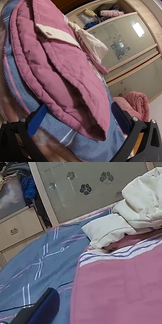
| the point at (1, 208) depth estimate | 136.9 cm |
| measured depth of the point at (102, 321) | 22.8 cm |
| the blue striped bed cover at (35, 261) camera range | 68.6 cm |
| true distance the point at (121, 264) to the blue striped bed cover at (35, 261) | 41.5 cm |
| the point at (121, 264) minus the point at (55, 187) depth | -89.1 cm |
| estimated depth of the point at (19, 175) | 128.3 cm |
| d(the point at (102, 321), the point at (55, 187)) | 114.4 cm |
